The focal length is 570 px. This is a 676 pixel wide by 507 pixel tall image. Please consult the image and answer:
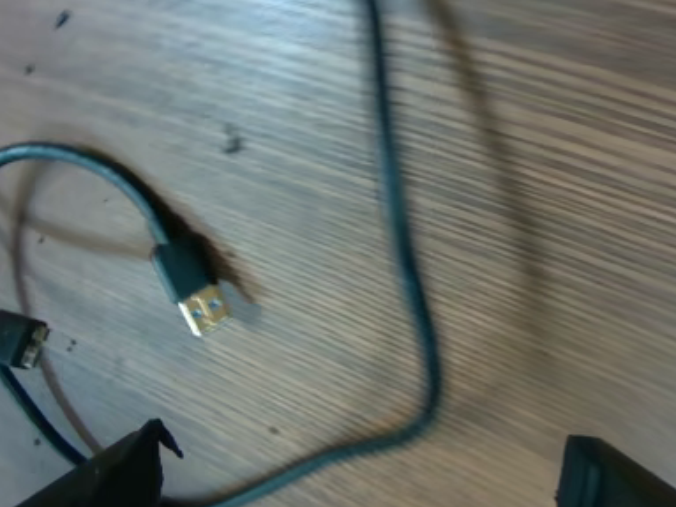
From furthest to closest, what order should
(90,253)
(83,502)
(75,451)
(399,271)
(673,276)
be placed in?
(75,451)
(90,253)
(399,271)
(673,276)
(83,502)

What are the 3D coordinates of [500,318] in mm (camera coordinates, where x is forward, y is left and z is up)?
(151, -44, -18)

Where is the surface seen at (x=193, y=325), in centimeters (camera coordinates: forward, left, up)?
(19.1, 4.7, -2.4)

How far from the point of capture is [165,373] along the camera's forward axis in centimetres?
21.5

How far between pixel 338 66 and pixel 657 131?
79 millimetres

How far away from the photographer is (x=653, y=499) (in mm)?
68

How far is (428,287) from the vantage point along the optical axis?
0.158m

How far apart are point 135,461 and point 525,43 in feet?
0.378

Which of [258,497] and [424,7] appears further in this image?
[258,497]

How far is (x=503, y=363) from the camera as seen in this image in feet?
0.507

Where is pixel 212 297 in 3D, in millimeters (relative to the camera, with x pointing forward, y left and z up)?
(190, 41, -14)

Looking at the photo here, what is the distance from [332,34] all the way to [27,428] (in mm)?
229

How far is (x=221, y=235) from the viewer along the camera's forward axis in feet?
0.602

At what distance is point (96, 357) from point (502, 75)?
0.185 m

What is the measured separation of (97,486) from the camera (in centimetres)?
7.4

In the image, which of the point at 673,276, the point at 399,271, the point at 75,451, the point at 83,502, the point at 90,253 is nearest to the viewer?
the point at 83,502

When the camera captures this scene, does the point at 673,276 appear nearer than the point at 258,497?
Yes

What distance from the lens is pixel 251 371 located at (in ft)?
0.643

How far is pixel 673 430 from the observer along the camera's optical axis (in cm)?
14.0

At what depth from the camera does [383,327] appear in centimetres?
16.8

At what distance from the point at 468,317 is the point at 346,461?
2.78 inches

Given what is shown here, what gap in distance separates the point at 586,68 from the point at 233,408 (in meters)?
0.156

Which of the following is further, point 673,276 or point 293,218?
point 293,218
